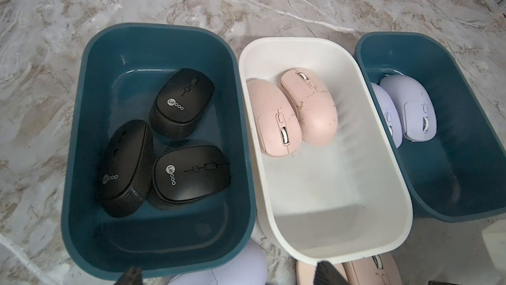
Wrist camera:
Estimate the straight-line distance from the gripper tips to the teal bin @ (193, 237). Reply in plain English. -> Straight-line range from the fingertips to the teal bin @ (193, 237): 176 millimetres.
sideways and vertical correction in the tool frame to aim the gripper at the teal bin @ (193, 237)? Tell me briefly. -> It's 33 millimetres to the left and 117 millimetres down.
